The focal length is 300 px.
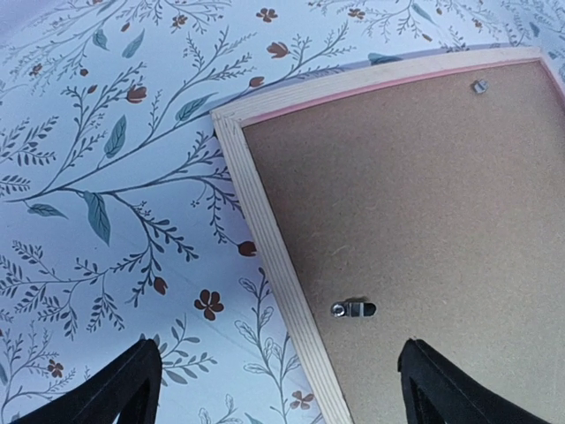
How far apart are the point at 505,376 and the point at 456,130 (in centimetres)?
17.5

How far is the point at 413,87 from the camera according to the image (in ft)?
0.60

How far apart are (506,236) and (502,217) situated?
13mm

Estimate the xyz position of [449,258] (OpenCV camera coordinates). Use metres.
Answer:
(0.102, 0.030, 0.159)

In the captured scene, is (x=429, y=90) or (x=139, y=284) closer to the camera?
(x=139, y=284)

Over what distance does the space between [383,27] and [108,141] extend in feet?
0.75

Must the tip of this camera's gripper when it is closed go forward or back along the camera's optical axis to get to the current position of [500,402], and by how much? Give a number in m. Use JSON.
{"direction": "back", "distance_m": 0.045}

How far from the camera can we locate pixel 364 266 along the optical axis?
0.16 metres

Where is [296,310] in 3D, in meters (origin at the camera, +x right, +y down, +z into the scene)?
(0.009, 0.054, 0.152)

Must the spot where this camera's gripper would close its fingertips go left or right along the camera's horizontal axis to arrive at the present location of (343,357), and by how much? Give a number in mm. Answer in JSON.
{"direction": "right", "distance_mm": 34}

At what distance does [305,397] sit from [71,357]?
15.4 centimetres

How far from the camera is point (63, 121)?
0.595 feet

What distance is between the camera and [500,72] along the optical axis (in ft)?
0.63

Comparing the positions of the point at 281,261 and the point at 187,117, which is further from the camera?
the point at 187,117

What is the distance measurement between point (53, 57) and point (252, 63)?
0.615ft

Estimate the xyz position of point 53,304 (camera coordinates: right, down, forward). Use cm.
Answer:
(-15.2, 6.5, 15.6)

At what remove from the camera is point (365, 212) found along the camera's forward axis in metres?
0.16

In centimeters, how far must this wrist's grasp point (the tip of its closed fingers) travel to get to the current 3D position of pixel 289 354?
7.2

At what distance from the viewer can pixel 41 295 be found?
0.16 metres

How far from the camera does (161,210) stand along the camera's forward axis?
6.74 inches

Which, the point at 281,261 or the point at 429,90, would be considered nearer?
the point at 281,261

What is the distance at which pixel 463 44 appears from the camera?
8.25 inches

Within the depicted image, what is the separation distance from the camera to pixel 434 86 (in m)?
0.18

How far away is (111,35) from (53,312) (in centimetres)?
22.0

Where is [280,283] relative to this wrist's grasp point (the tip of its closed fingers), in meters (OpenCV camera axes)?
(0.000, -0.012, 0.061)
